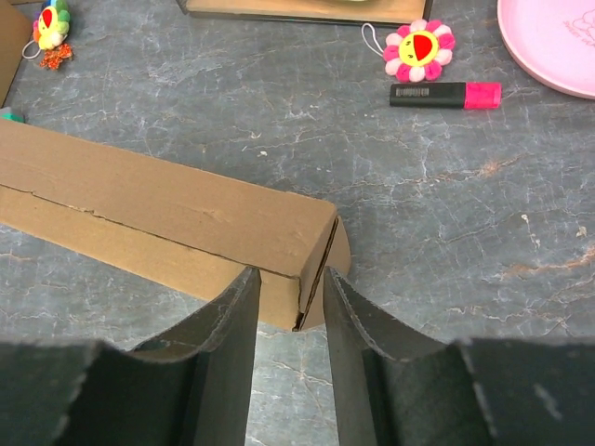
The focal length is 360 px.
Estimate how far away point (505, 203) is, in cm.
34.2
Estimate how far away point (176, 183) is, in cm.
20.7
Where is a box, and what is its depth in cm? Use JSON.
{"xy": [182, 227], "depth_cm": 18.9}
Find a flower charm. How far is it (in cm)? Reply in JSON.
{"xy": [420, 48], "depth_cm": 37.4}
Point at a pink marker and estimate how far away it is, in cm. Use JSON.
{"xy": [441, 95], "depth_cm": 36.2}
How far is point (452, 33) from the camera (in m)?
0.392
